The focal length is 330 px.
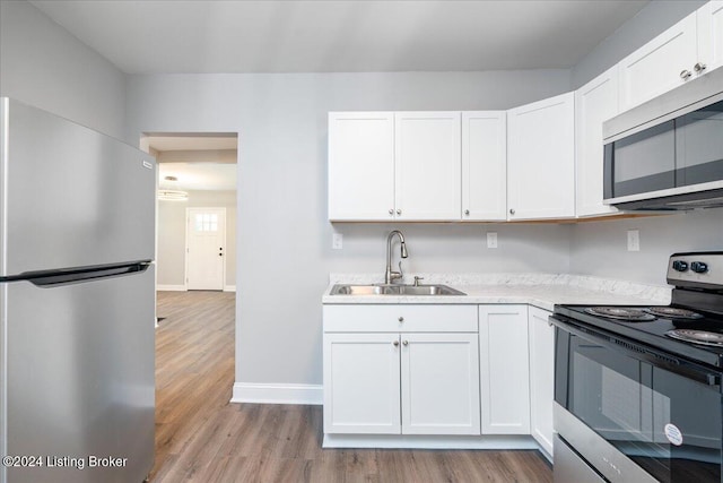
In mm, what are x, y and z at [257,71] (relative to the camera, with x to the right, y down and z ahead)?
(-808, -1311, 2561)

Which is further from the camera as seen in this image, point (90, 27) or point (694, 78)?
point (90, 27)

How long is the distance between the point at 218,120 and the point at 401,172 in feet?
4.99

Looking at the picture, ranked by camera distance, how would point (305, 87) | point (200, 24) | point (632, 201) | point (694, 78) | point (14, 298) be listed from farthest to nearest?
point (305, 87), point (200, 24), point (632, 201), point (694, 78), point (14, 298)

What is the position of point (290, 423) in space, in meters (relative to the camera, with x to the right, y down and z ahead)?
(-0.47, 1.22, 2.22)

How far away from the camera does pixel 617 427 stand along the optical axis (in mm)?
1181

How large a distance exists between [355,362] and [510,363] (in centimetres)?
89

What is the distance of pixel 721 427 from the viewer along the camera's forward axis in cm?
87

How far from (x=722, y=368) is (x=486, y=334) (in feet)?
3.49

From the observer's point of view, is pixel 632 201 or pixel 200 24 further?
pixel 200 24

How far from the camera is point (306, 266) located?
2576 mm

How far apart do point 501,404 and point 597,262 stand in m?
1.16

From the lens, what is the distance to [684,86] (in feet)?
3.89

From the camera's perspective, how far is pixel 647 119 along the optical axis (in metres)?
1.35

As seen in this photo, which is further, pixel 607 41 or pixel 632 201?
pixel 607 41

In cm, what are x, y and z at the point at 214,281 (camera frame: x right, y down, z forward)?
(-370, 99, 830)

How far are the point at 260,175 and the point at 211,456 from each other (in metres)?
1.87

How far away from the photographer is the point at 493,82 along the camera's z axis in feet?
8.38

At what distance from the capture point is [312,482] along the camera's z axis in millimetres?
1662

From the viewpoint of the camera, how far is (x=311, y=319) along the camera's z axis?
256 centimetres

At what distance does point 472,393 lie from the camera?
189 centimetres

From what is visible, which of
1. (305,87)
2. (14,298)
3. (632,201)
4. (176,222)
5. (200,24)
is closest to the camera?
(14,298)

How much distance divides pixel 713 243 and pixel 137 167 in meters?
2.58
